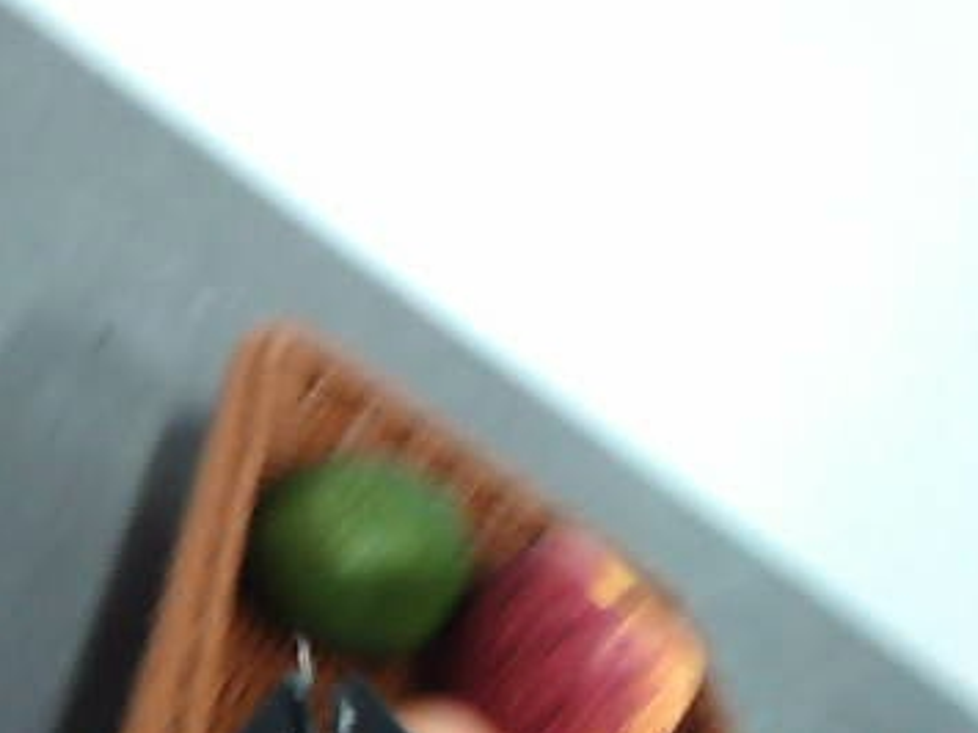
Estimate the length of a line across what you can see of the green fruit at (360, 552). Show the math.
Physical span ≈ 6.0 cm
Edges: (321, 643), (401, 459)
Apparent span = sqrt((401 - 321)^2 + (643 - 459)^2) = 201 px
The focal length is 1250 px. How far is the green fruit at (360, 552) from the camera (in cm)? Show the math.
Distance from the camera = focal length * physical span / apparent span = 1250 * 6.0 / 201 = 37.3 cm
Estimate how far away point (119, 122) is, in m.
0.665
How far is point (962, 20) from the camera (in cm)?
68.4
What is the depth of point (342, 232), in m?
0.752
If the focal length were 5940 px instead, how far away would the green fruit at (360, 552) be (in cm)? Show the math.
Distance from the camera = focal length * physical span / apparent span = 5940 * 6.0 / 201 = 177.3 cm
